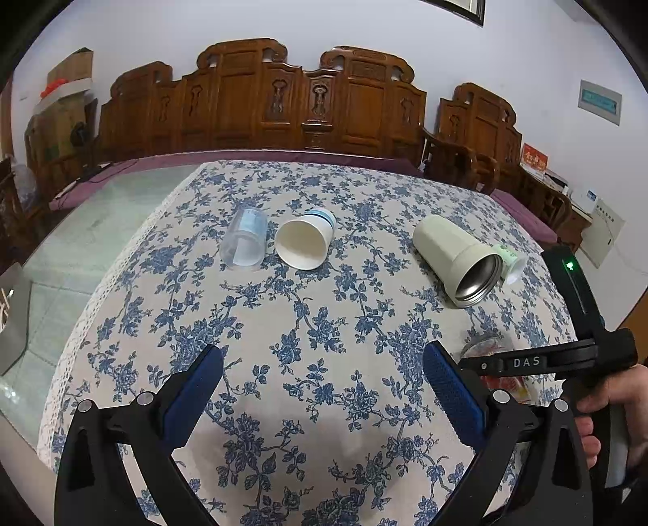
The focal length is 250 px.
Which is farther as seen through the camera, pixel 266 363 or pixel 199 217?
pixel 199 217

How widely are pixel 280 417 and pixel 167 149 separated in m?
1.557

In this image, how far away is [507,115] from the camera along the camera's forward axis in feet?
3.492

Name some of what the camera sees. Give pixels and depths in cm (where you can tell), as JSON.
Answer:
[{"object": "clear plastic cup", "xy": [245, 241]}, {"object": "cream steel-lined tumbler", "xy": [458, 259], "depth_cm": 27.9}, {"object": "white paper cup", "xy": [304, 243], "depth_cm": 31.6}, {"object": "floral tablecloth", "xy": [324, 324], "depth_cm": 27.1}]

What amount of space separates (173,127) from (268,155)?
679mm

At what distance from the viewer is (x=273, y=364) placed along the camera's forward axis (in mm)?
226

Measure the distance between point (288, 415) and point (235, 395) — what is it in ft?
0.168

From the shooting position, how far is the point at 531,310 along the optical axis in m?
0.321

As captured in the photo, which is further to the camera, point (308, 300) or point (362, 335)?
point (308, 300)

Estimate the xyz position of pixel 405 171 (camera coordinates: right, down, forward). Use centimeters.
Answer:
(40.0, -50.8, 110.3)

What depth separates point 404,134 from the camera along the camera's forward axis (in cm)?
118.9

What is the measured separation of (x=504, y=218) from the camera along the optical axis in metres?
0.618

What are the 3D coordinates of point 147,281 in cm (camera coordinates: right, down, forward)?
(-24.2, 0.8, 27.9)

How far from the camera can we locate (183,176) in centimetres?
55.9

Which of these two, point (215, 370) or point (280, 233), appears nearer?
point (215, 370)

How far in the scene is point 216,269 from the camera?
1.027ft

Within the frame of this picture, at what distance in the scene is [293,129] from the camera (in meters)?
1.158

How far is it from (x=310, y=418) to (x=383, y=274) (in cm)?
22.0
